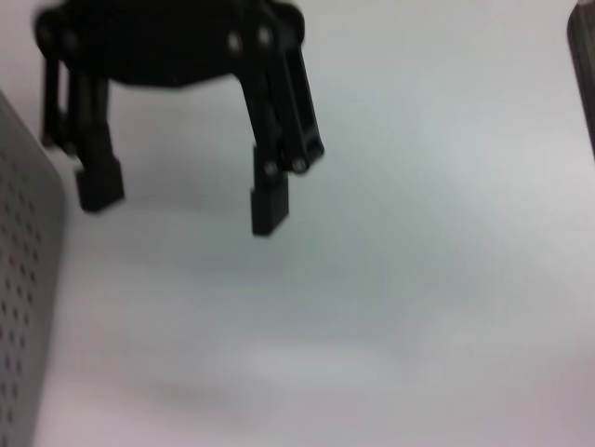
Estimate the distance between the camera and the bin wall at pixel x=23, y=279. The camera is separated from the bin wall at pixel x=23, y=279 by 24.7 cm.
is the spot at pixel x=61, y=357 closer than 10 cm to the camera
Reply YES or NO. NO
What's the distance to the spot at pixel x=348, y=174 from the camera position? The spot at pixel x=348, y=174 appears at a camera distance of 31.4 cm.
